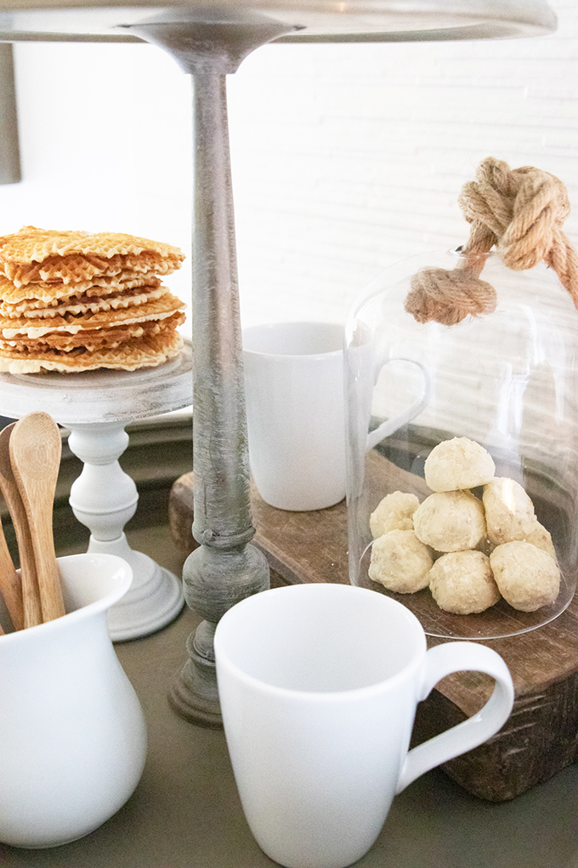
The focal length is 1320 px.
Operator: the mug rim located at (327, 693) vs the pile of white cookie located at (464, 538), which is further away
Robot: The pile of white cookie
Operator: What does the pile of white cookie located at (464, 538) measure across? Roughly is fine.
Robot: Around 10 centimetres
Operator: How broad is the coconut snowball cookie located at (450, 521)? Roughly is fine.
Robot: Around 4 centimetres
